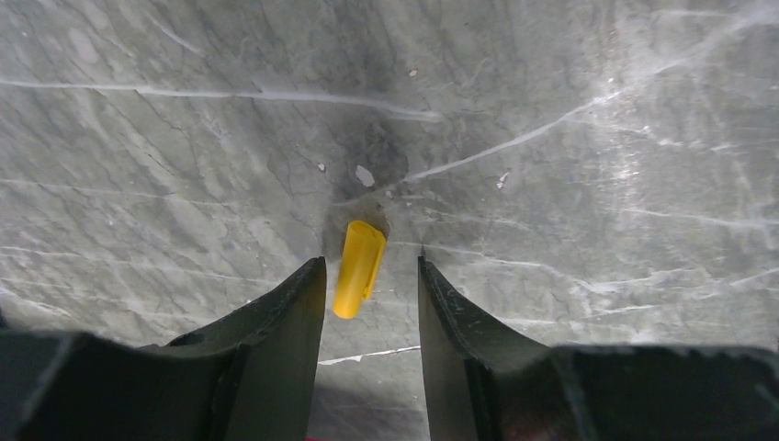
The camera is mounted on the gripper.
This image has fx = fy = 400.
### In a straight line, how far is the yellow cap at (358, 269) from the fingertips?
0.005 m

